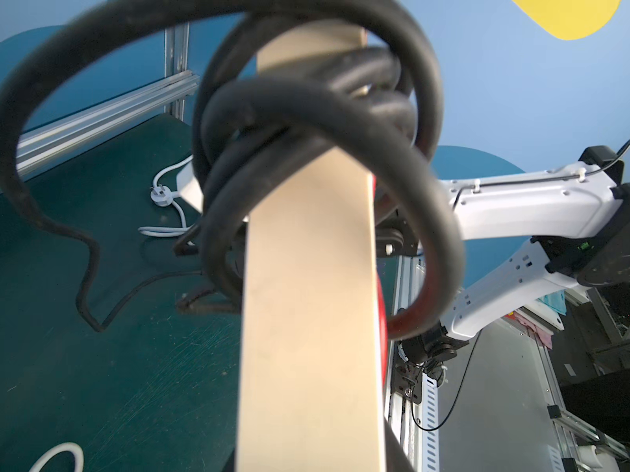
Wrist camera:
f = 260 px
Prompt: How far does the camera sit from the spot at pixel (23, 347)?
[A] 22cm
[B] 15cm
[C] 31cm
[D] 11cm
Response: [C] 31cm

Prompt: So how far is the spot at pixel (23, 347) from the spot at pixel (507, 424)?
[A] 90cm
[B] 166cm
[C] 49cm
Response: [A] 90cm

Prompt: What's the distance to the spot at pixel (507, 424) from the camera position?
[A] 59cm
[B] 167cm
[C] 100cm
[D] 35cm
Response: [A] 59cm

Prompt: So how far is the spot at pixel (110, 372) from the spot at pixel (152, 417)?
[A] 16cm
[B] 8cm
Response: [B] 8cm

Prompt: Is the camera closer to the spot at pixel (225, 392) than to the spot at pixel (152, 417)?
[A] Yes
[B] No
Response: [B] No

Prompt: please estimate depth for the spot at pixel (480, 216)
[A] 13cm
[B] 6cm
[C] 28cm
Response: [C] 28cm

